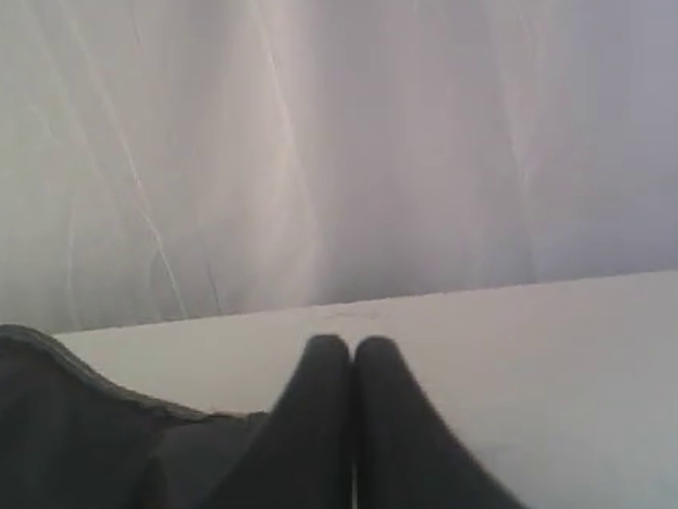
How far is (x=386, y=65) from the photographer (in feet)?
2.744

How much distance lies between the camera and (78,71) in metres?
0.911

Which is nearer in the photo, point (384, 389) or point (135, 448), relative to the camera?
point (384, 389)

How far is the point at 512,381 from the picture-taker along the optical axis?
0.724 metres

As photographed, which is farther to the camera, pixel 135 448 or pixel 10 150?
pixel 10 150

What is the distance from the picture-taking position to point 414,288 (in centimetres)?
95.7

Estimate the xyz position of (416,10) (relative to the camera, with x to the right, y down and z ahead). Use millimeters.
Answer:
(82, -258, 804)

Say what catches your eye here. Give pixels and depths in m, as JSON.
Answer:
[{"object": "white curtain", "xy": [313, 65], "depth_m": 0.853}]

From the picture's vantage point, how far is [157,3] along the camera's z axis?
0.856 meters

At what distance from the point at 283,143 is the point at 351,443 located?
0.819 meters

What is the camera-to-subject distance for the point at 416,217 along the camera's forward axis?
0.911m

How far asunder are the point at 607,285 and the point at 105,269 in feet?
2.055

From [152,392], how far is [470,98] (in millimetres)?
460

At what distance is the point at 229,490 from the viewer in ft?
0.260

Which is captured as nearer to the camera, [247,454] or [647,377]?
[247,454]

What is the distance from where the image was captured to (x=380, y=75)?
2.763ft

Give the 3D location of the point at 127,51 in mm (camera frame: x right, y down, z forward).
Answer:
(-245, -235, 888)

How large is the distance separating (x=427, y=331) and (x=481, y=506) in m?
0.761
